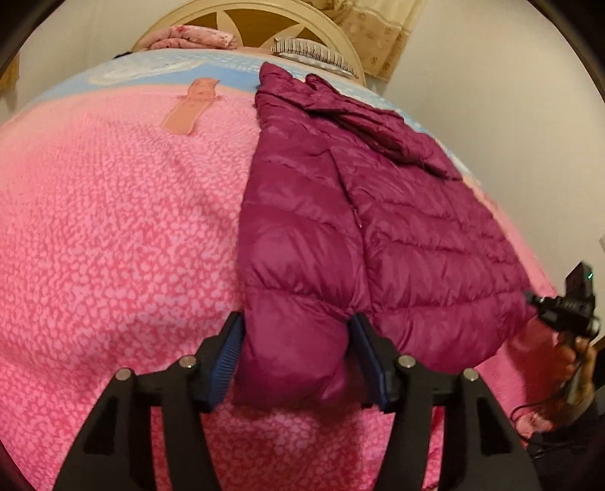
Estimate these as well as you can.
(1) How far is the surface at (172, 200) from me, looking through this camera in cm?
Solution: 12.8 centimeters
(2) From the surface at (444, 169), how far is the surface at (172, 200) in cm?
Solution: 34.6 centimeters
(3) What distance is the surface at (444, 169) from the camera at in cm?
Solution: 27.5 centimeters
